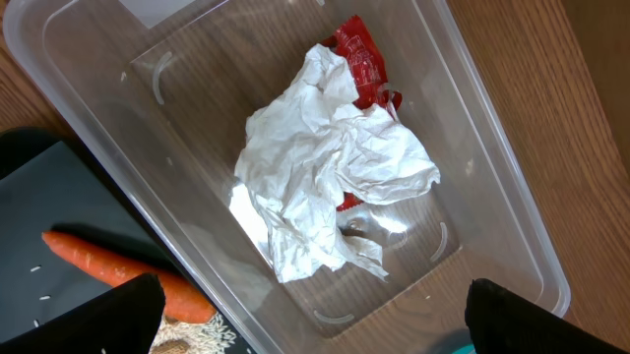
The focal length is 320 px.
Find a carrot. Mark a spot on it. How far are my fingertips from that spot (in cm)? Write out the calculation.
Where the fingertips would meet: at (313, 291), depth ≈ 9.5 cm
Carrot: at (110, 266), depth ≈ 22.8 cm
Ahead = object depth - fingertip depth = 22.8 - 9.5 = 13.3 cm
Right of the fingertips ≈ -14.8 cm
Down from the fingertips ≈ 3.0 cm
Distance = √(ahead² + right² + down²) = √(13.3² + (-14.8)² + 3.0²) = 20.1 cm
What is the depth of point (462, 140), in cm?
23.2
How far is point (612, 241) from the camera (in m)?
0.348
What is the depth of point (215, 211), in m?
0.257
